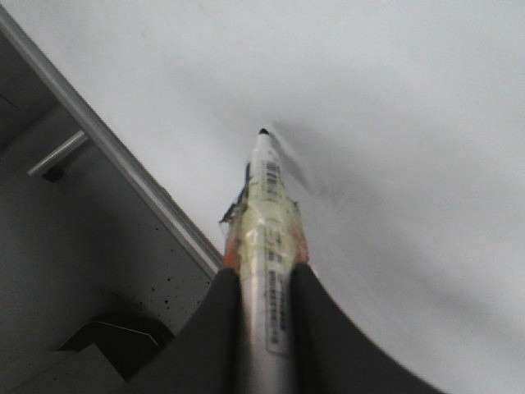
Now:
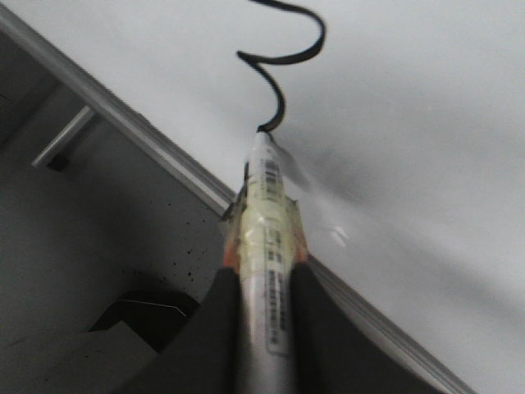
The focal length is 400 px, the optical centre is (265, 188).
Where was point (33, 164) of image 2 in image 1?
[28, 173]
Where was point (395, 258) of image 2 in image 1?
hidden
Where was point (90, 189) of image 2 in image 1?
[80, 205]
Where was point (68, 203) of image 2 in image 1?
[56, 216]
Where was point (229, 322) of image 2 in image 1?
on the gripper
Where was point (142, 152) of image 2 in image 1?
[154, 221]
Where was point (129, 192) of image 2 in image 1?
[118, 213]
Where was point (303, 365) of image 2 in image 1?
on the gripper
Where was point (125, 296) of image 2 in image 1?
[100, 318]
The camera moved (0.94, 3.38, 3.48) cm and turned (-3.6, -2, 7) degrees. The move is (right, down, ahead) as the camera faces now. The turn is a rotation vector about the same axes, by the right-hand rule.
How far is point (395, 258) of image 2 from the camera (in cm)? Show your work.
Same point in image 1: hidden, so can't triangulate
Depth by eye: about 16.8 cm
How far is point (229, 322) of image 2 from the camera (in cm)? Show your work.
Same point in image 1: it moves with the camera, so can't triangulate
Depth by eye: about 8.5 cm
